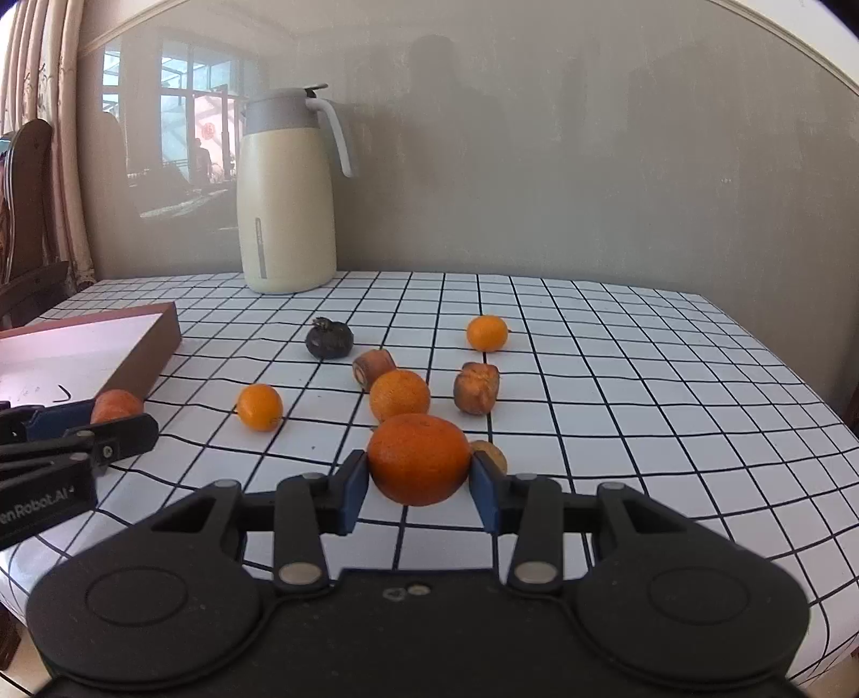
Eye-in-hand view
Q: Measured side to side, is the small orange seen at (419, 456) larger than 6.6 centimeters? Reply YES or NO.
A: NO
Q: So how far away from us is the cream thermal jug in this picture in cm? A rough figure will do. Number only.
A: 44
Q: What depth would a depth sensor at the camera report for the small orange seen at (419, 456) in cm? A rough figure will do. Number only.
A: 13
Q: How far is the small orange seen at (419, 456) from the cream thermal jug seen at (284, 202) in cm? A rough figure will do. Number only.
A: 42
